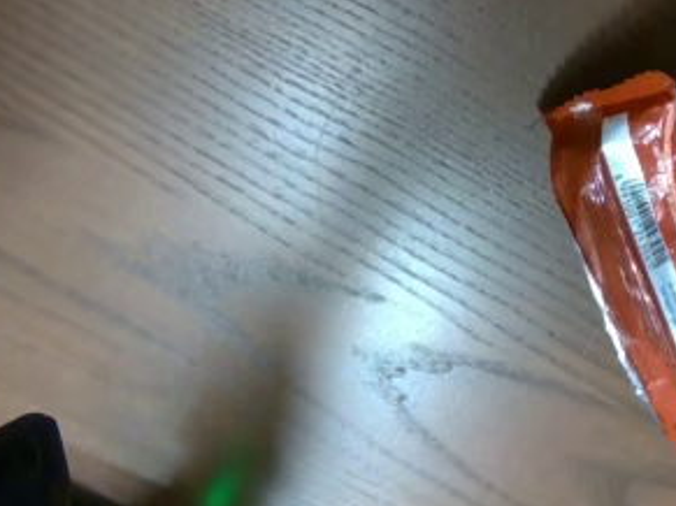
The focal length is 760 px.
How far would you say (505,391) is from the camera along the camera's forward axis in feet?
1.04

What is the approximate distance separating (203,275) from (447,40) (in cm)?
14.3

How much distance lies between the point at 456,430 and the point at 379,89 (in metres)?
0.16

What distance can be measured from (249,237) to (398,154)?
72 millimetres

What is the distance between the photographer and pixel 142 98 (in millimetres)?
283

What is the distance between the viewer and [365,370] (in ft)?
1.08

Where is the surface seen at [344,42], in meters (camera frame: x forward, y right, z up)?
(0.253, 0.003, 0.071)

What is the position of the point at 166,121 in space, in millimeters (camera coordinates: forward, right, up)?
(285, -63, 49)

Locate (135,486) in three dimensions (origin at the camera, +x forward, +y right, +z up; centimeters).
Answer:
(40.4, -10.0, -11.7)

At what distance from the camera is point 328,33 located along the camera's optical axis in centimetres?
25.2

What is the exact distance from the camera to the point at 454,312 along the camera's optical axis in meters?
0.30

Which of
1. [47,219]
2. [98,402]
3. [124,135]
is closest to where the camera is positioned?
[124,135]

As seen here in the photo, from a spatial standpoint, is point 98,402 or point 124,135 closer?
point 124,135

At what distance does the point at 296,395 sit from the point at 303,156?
4.65 inches

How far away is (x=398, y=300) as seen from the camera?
305mm

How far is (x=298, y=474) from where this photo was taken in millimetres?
372

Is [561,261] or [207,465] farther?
[207,465]

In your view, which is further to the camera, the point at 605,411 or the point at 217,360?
the point at 217,360

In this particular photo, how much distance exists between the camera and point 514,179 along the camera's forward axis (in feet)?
0.87

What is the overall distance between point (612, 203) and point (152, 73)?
167 mm

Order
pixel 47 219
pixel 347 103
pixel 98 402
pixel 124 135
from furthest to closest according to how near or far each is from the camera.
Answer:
pixel 98 402 > pixel 47 219 > pixel 124 135 > pixel 347 103

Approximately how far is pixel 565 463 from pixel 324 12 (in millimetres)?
218

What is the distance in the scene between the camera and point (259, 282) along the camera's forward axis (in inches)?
12.43
